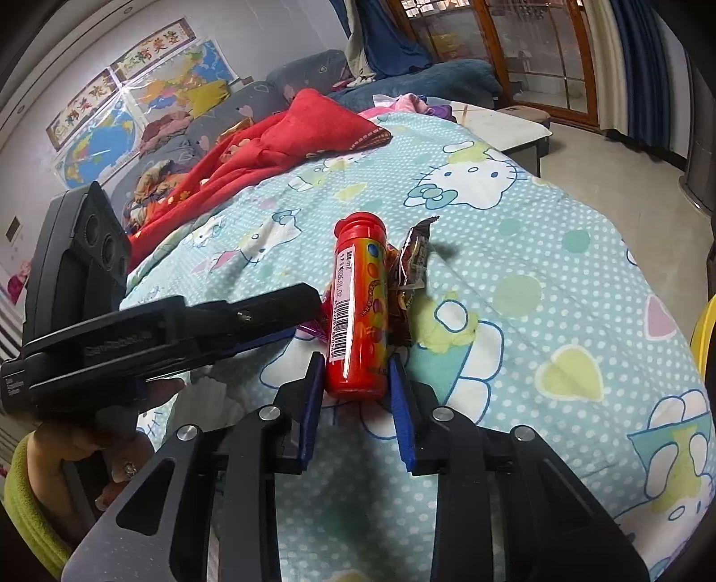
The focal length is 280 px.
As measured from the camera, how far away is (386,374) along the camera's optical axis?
0.112 m

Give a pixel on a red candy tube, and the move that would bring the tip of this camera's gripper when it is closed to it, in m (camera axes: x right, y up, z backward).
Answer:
(358, 305), offset (0.000, 0.032, 0.010)

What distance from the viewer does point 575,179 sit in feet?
2.957

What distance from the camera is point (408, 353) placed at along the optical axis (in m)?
0.133

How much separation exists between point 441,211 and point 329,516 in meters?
0.202

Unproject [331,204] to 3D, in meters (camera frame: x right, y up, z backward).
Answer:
(-0.024, 0.088, -0.262)

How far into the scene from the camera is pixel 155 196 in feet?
4.915

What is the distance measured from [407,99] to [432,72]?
1.241 meters

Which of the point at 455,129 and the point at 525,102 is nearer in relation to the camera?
the point at 455,129

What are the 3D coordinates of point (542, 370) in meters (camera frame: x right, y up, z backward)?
(0.081, -0.034, -0.096)

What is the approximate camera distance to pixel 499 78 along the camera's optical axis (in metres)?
1.431

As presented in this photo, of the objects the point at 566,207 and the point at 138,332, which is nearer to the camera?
the point at 138,332

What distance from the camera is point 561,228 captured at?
135mm

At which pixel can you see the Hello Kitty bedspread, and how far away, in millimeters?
(537, 278), 124 millimeters

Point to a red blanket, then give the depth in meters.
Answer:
(269, 152), 0.384 meters

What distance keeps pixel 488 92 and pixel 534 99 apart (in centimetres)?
45.0

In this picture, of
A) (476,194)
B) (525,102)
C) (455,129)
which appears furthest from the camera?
(525,102)

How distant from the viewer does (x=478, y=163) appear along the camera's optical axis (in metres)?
0.208

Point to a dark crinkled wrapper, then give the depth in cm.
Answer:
(414, 260), 15.0 cm

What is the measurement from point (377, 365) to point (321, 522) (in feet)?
0.255

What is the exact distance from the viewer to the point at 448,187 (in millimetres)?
206
